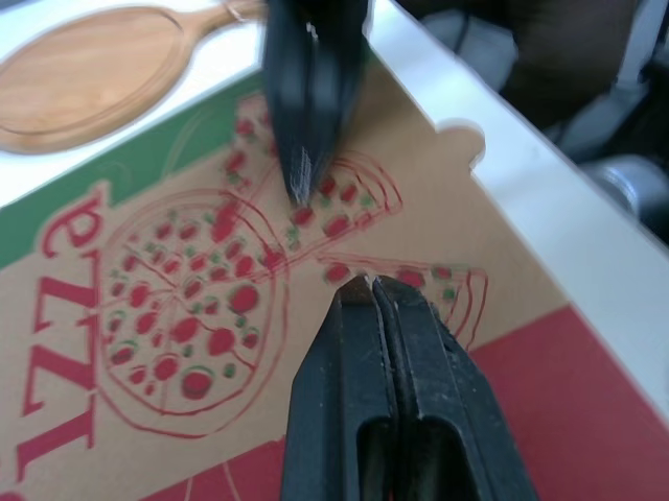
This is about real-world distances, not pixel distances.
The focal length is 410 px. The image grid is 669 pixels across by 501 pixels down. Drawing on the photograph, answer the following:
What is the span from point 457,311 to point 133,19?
331 millimetres

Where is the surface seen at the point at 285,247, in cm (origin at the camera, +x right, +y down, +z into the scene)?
(-1.6, -0.1, 13.7)

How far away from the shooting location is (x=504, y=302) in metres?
0.10

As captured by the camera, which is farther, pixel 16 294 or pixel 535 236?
pixel 16 294

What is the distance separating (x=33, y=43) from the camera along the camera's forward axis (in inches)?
14.07

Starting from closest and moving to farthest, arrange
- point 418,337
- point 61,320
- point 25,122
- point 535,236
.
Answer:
point 418,337 < point 535,236 < point 61,320 < point 25,122

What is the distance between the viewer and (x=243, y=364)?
0.394ft

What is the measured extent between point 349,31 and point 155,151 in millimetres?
112

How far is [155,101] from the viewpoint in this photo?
22.9cm

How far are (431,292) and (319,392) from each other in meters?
0.06

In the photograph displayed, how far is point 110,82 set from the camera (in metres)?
0.26

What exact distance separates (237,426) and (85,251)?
0.370ft

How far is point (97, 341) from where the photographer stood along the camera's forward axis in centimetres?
14.6

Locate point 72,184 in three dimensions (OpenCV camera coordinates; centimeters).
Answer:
(-13.3, -3.3, 20.6)

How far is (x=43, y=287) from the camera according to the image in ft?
0.56

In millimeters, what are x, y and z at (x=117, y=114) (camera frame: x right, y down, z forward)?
(-123, -77, 231)

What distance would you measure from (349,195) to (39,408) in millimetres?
129

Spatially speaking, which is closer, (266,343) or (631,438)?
(631,438)

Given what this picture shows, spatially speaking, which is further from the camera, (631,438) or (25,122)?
(25,122)

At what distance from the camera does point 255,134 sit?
0.17m

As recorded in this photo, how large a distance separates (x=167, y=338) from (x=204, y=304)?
0.054 feet

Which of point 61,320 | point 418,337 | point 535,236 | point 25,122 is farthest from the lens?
point 25,122

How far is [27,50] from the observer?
13.82 inches
